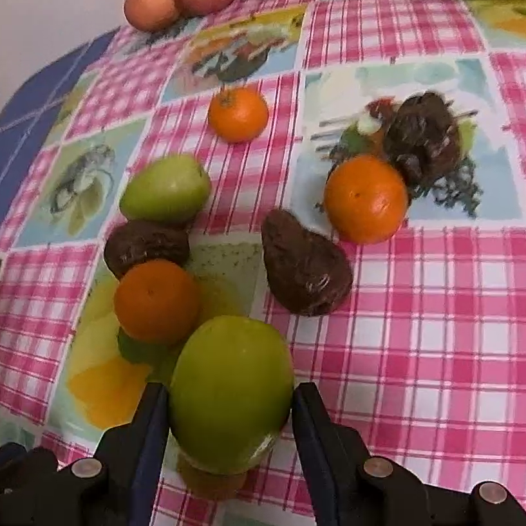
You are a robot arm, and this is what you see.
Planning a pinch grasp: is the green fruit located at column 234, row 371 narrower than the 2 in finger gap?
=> Yes
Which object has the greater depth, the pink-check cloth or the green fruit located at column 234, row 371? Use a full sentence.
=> Between the pink-check cloth and the green fruit located at column 234, row 371, the greater distance from the camera belongs to the pink-check cloth.
